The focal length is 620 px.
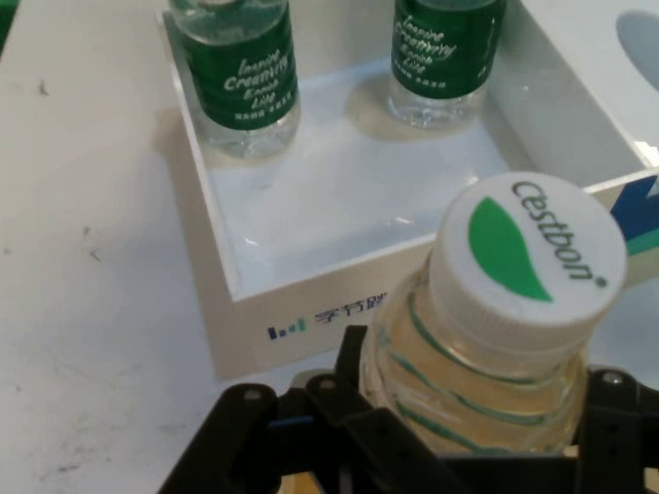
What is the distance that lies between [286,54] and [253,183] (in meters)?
0.085

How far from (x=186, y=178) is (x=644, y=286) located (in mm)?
273

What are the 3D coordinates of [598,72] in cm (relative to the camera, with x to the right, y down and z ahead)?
(13.4, -8.7, 31.5)

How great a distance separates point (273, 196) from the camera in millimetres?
382

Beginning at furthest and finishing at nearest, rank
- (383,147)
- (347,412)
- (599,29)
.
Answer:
(383,147) > (599,29) > (347,412)

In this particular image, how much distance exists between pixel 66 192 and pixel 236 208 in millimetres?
110

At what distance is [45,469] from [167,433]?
5.8cm

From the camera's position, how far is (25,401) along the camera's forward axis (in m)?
0.318

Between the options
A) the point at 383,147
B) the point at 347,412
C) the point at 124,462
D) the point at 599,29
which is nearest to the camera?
the point at 347,412

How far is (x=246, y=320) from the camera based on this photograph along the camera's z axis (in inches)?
10.35

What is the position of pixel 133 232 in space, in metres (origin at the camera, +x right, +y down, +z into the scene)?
(-0.118, -0.008, 0.374)

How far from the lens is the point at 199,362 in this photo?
32.4 centimetres

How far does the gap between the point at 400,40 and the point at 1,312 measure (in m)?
0.269

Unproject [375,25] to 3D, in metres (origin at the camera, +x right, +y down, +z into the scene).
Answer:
(0.030, -0.146, 0.413)

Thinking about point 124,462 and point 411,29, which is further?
point 411,29

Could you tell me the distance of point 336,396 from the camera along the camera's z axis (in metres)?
0.128

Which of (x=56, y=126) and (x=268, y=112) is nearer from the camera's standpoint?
(x=268, y=112)

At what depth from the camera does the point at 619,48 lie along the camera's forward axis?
32.4cm

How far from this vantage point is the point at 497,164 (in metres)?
0.385

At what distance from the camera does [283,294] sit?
0.835ft

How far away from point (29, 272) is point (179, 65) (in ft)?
0.483

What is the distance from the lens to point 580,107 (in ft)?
1.038
